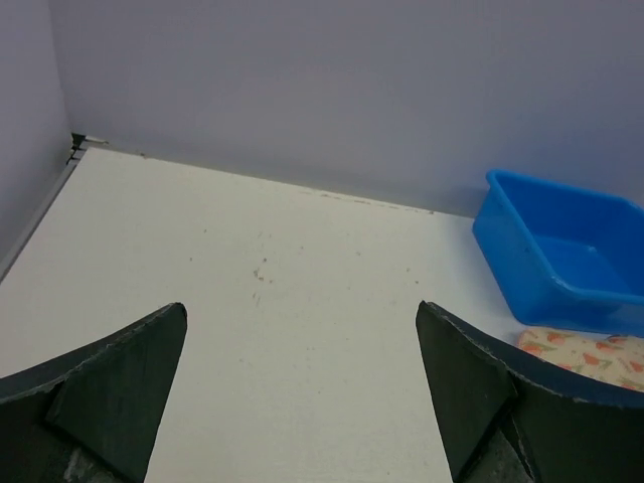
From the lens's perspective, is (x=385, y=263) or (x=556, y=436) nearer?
(x=556, y=436)

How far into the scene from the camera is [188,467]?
0.378 meters

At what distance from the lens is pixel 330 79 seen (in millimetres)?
648

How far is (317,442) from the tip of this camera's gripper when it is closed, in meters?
0.341

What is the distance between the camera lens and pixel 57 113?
63.1 cm

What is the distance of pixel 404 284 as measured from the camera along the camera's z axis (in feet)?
2.118

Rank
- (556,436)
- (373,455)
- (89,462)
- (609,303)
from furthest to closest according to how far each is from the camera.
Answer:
(609,303)
(373,455)
(89,462)
(556,436)

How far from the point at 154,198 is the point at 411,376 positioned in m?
0.472

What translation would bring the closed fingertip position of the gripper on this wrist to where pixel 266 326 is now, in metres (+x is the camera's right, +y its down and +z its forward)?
(-0.074, 0.083, 0.367)

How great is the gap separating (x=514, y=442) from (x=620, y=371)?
0.615 metres

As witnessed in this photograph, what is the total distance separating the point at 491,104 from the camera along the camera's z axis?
0.698m

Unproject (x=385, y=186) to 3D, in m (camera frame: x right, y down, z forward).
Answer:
(0.118, -0.120, 0.809)

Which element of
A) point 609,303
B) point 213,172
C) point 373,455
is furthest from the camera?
point 213,172

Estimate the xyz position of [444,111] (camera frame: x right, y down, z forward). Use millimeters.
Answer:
(208, -240, 701)

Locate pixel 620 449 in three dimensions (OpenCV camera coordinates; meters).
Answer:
(0.040, 0.028, 0.054)

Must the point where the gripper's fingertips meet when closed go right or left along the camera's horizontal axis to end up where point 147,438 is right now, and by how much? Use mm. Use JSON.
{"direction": "left", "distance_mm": 45}

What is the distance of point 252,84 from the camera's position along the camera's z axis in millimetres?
644

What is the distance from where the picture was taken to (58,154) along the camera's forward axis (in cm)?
64.6

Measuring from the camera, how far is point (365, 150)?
2.448 feet

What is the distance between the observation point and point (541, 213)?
829mm

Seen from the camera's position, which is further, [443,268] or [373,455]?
[443,268]

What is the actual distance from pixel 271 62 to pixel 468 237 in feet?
1.628

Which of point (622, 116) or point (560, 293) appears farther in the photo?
point (622, 116)

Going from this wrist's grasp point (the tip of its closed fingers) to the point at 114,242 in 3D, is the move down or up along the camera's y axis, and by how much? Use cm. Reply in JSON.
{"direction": "up", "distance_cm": 2.8}

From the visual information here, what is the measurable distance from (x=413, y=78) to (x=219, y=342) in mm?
516

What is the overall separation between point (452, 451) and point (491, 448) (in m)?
0.028

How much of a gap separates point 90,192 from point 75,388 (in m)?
0.611
